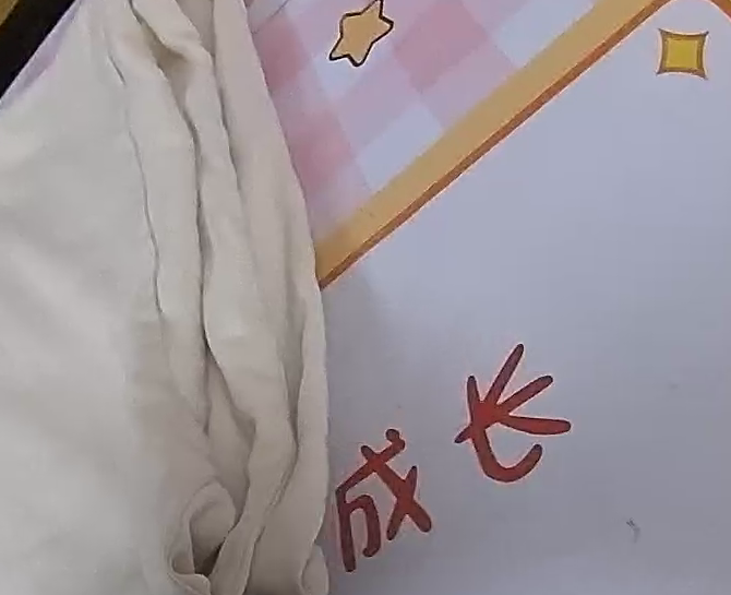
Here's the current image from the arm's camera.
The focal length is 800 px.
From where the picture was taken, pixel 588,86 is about 18cm away.
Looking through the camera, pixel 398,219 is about 21cm away.
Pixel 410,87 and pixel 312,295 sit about 7cm from each other.
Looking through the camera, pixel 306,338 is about 19cm away.
